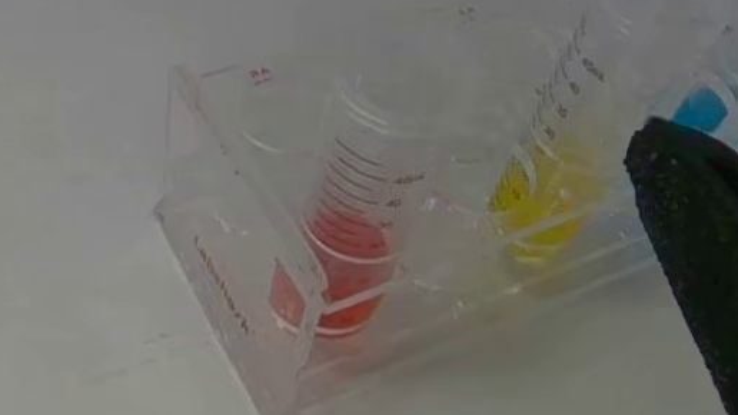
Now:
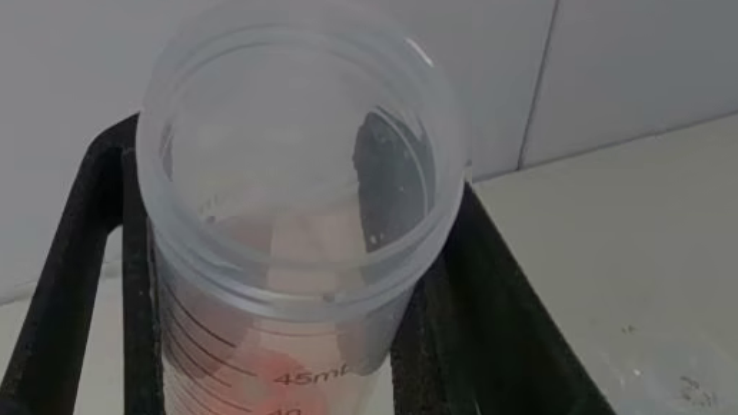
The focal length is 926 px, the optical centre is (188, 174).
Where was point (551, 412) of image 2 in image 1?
on the gripper
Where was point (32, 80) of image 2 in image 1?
out of view
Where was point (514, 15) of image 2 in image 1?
out of view
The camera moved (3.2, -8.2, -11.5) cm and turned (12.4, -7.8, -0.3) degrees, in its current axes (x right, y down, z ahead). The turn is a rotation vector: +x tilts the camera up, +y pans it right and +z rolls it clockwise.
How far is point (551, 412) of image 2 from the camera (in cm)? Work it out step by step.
Match in image 1: it moves with the camera, so can't triangulate
Depth by eye ≈ 8.3 cm
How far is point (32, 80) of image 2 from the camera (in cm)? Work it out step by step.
Match in image 1: out of view, so can't triangulate
Depth by eye ≈ 46.0 cm
